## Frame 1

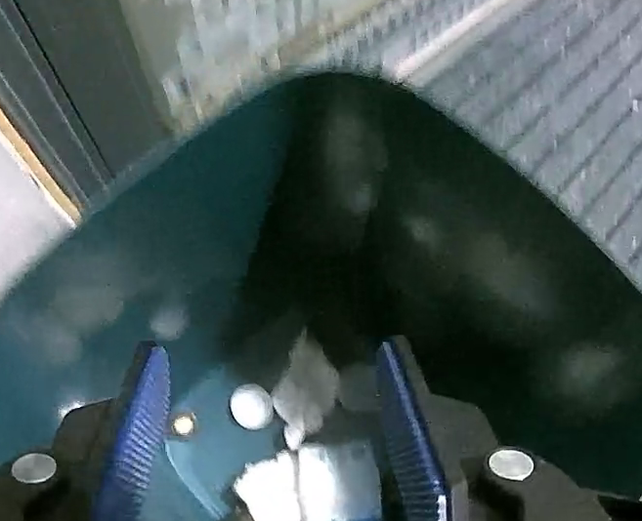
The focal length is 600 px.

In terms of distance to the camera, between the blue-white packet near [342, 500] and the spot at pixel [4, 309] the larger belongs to the blue-white packet near [342, 500].
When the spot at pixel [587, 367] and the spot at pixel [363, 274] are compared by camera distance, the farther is the spot at pixel [363, 274].
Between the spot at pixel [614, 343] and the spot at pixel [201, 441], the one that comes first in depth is the spot at pixel [614, 343].
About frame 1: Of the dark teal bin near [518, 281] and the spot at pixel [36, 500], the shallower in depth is the spot at pixel [36, 500].
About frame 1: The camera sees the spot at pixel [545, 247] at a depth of twenty-four centimetres.
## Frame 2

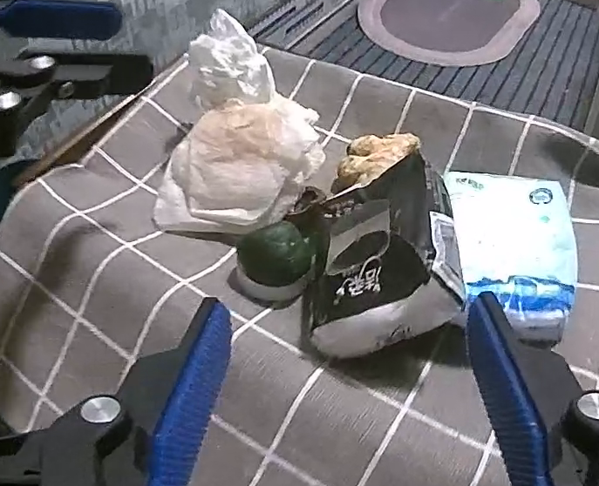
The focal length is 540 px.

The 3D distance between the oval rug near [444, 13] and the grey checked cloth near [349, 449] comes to one hundred twenty-four centimetres.
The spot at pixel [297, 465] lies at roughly eighteen centimetres from the camera.
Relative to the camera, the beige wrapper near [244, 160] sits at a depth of twenty-four centimetres.
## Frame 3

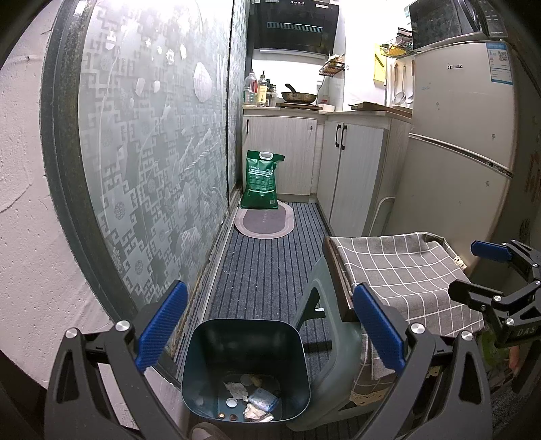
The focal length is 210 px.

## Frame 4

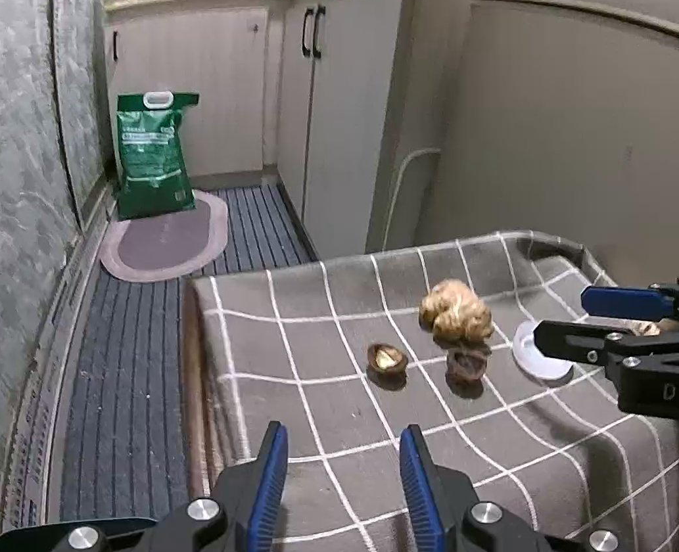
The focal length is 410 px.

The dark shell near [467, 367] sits twenty centimetres from the camera.
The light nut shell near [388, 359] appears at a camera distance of twenty centimetres.
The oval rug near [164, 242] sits one hundred twelve centimetres from the camera.
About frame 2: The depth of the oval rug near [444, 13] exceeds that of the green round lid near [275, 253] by ninety-eight centimetres.
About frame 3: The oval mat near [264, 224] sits one hundred thirty-four centimetres from the camera.
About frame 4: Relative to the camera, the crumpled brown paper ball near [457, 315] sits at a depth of twenty-two centimetres.
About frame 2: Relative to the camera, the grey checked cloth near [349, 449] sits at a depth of seventeen centimetres.
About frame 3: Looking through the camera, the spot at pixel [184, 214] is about fifty-six centimetres away.
